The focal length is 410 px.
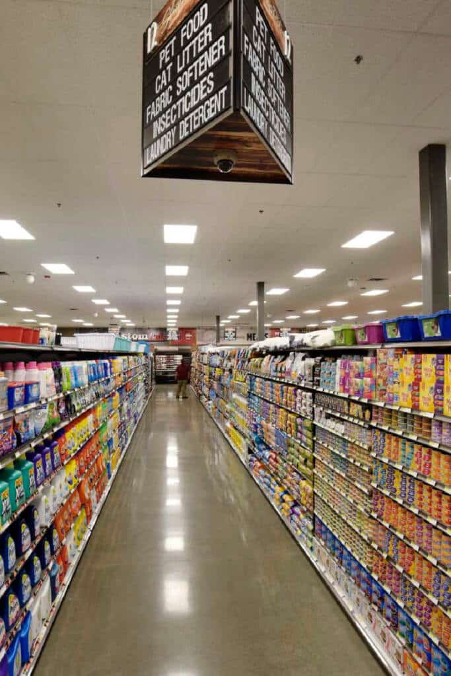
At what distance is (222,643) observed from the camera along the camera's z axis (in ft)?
9.32

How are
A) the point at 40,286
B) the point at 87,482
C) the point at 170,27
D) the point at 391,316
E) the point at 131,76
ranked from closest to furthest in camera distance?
the point at 170,27 < the point at 131,76 < the point at 87,482 < the point at 40,286 < the point at 391,316

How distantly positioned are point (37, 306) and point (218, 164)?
1506cm

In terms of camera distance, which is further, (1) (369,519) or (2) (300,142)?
(2) (300,142)

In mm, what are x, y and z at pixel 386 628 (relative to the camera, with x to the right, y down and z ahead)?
(1046, 1888, 2670)

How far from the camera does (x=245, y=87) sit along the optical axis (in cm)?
172

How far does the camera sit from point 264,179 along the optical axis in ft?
7.72

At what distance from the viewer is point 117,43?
2666 millimetres

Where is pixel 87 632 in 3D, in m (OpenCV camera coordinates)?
(-0.99, 2.11, 2.95)

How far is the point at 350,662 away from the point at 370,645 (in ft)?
0.69

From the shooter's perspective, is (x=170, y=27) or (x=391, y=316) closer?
(x=170, y=27)

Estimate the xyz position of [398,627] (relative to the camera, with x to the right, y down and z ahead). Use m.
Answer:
(1.08, 1.81, 2.58)

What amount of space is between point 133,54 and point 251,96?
4.95 feet

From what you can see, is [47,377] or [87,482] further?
[87,482]

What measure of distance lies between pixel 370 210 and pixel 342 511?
400cm

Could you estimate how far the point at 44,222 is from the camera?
6164 mm

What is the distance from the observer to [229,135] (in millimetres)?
1931

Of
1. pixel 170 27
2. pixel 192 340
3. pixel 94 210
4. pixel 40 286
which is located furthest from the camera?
pixel 192 340

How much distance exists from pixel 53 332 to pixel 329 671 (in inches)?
131

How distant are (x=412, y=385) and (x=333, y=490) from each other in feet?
5.40

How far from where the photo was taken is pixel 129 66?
287 cm

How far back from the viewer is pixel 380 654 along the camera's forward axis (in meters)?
2.68

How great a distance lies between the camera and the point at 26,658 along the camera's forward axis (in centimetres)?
249
